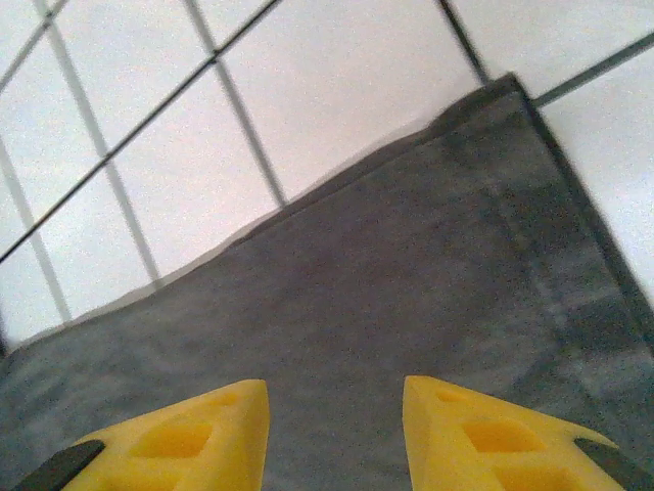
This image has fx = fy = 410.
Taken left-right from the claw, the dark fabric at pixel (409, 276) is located 3 cm to the right.
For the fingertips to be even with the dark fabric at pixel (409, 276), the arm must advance 8 cm.
